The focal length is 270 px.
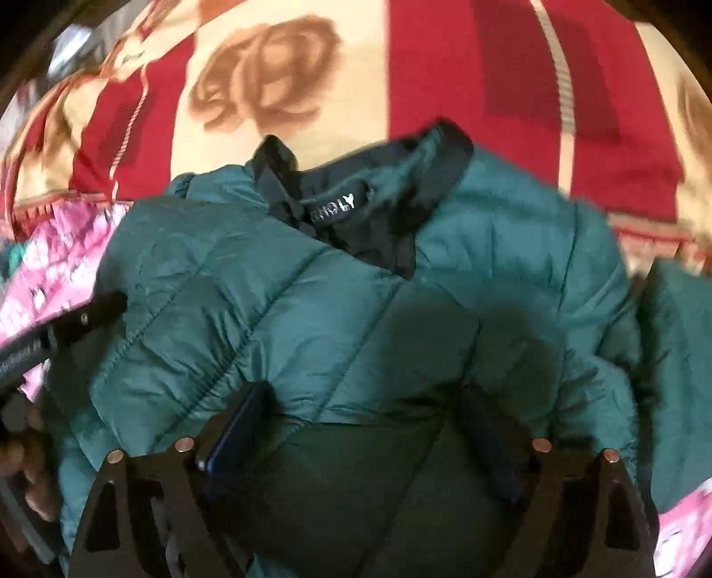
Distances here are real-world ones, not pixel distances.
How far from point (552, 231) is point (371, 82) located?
0.567 feet

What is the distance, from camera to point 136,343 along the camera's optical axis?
0.326 feet

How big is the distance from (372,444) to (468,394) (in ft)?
0.123

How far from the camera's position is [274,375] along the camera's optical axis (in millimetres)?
99

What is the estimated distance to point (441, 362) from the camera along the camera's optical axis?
101mm

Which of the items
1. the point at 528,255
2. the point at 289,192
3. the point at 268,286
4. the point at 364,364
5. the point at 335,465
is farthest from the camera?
the point at 289,192

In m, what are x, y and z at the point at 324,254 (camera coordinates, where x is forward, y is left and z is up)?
(0.138, 0.018, 0.031)

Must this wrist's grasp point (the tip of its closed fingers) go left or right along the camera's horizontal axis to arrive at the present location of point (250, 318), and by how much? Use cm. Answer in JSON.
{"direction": "left", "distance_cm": 4.7}

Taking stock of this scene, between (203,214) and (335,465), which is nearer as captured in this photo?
(335,465)

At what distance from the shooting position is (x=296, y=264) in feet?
0.427

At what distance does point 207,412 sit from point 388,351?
73mm

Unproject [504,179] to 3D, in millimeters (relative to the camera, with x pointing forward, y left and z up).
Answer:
(146, -95, 89)

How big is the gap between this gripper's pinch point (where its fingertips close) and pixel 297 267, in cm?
6.7

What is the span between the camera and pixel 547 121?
0.129m

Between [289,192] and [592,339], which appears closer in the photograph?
[592,339]

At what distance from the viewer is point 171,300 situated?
0.113 m

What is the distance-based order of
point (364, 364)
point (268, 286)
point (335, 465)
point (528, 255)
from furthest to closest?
1. point (528, 255)
2. point (268, 286)
3. point (364, 364)
4. point (335, 465)

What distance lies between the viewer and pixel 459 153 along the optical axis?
5.82 inches

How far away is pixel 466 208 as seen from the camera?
15.5cm

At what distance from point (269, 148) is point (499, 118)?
7.32 inches

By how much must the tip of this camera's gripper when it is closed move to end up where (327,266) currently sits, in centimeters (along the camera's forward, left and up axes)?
(0.1, 1.6, 6.0)

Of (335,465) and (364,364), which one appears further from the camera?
(364,364)

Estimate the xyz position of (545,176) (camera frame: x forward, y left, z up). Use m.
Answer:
(0.152, -0.140, 0.104)

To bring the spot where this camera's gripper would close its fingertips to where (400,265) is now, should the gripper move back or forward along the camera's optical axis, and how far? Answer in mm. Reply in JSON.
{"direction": "forward", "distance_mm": 36}

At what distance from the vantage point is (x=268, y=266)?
0.127 metres

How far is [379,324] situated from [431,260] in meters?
0.078

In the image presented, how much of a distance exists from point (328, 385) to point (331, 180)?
0.159 m
